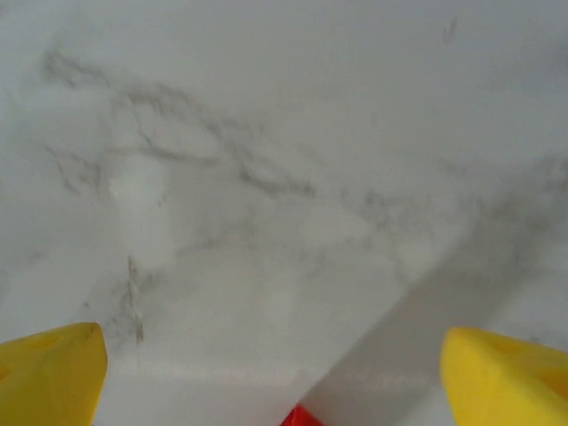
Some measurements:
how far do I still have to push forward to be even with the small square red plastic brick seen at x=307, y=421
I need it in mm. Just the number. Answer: 34
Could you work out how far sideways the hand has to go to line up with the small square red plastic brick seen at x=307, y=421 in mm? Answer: right 13
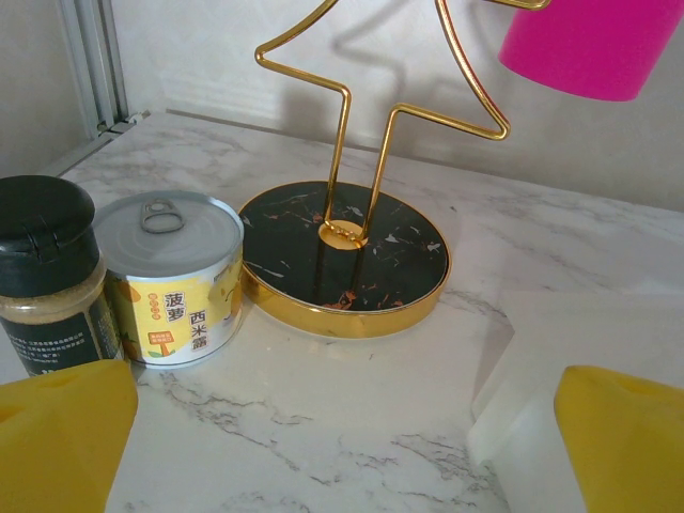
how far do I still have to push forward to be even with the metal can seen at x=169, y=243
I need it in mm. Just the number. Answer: 109
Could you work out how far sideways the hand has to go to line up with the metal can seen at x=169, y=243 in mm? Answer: left 86
